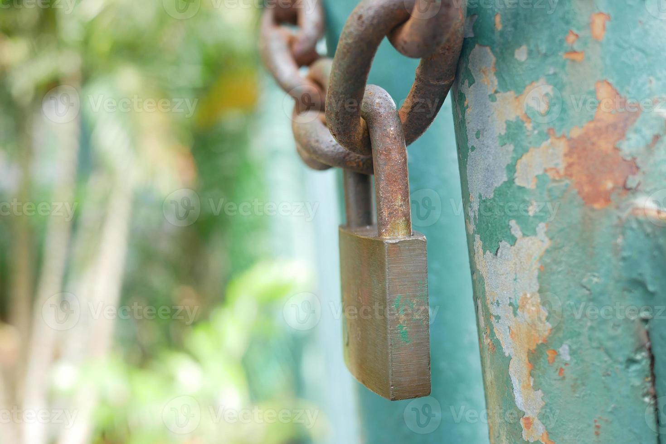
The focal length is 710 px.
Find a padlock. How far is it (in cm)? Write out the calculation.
Position in the image: (384, 269)
Opposite edges: (376, 88), (392, 399)
Span in the image = √((392 − 376)² + (399 − 88)²) = 311 px
Real span ≈ 7.5 cm
Depth = focal length × real span ÷ span in the image = 710 × 7.5 ÷ 311 = 17.1 cm
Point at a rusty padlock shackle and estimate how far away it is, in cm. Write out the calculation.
Position in the image: (383, 171)
Opposite edges: (381, 89), (382, 238)
Span in the image = √((382 − 381)² + (238 − 89)²) = 149 px
Real span ≈ 3.6 cm
Depth = focal length × real span ÷ span in the image = 710 × 3.6 ÷ 149 = 17.2 cm
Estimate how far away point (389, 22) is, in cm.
14.8
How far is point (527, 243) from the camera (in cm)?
15.2
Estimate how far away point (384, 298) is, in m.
0.17
